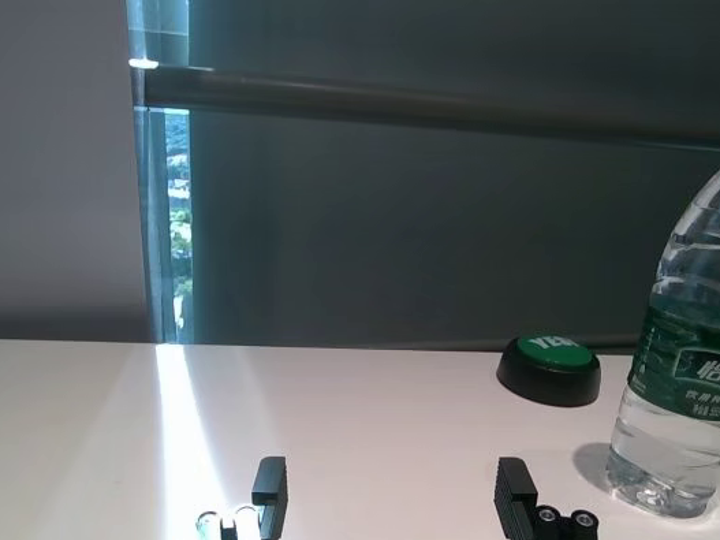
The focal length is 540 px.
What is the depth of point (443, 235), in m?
1.01
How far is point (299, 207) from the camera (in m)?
0.93
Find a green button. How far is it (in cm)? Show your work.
Position in the image: (558, 352)
Endpoints: (521, 352), (590, 352)
Span in pixels = 590 - 521 = 69 px
True span: about 6.2 cm
Depth = focal length * true span / span in pixels = 540 * 6.2 / 69 = 48.5 cm
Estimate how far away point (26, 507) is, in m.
0.29
